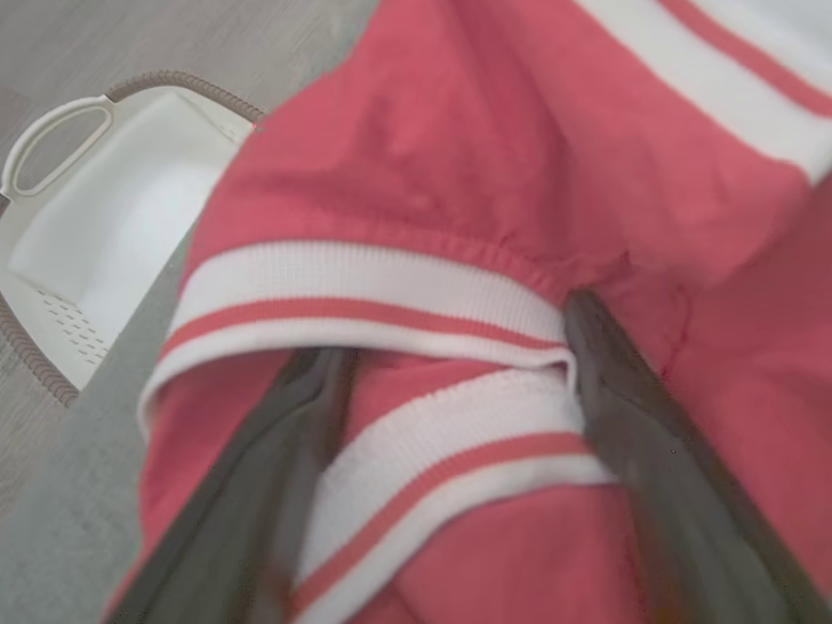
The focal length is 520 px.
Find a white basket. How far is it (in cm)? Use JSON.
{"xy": [87, 217], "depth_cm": 47.1}
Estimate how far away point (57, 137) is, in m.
0.451
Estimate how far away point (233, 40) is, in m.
0.677
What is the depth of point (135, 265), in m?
0.463
